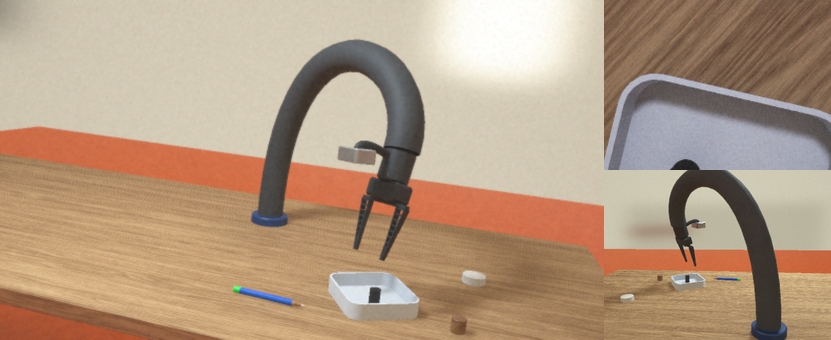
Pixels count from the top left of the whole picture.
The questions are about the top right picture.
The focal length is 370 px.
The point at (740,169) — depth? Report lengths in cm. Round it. 23 cm
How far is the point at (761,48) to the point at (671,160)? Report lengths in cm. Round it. 9 cm
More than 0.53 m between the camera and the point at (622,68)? no
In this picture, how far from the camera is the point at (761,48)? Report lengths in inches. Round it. 9 in
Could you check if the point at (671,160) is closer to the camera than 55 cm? yes
